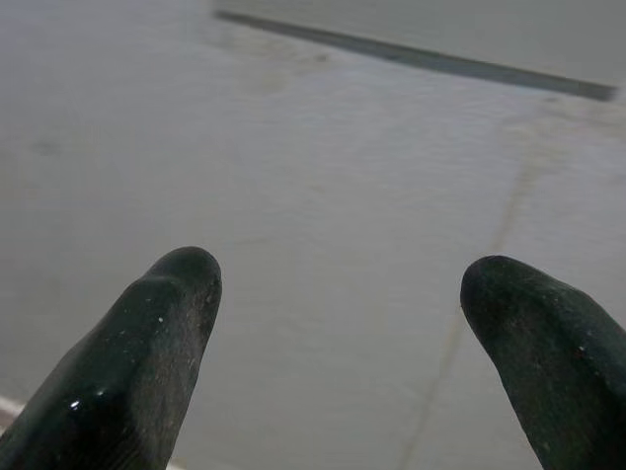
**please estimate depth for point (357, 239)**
Depth: 380 mm.

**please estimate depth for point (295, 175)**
Depth: 364 mm.

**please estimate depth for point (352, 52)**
Depth: 299 mm.

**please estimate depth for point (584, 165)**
Depth: 296 mm.

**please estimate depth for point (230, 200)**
Depth: 396 mm.

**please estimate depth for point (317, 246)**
Depth: 396 mm.

